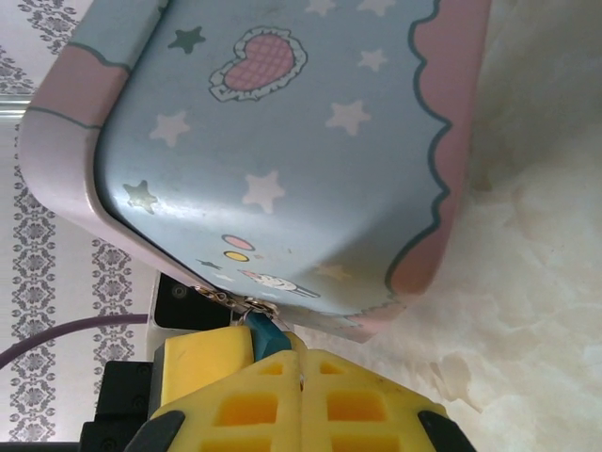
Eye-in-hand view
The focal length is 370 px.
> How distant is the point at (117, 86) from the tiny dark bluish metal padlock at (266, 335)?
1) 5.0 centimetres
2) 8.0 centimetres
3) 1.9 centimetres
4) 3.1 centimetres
2
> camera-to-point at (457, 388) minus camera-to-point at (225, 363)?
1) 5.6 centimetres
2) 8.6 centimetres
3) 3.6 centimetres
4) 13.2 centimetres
2
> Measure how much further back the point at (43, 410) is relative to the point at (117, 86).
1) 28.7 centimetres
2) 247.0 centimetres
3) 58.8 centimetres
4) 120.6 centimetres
3
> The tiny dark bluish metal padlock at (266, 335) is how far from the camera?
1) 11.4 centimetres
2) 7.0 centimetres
1
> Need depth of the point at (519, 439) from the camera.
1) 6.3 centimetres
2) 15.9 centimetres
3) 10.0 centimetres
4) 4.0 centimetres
2
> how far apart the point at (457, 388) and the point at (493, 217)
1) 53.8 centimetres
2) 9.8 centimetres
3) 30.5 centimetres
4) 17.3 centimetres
2
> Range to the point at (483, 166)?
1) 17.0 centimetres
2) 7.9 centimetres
1
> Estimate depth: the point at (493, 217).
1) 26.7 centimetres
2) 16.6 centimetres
2
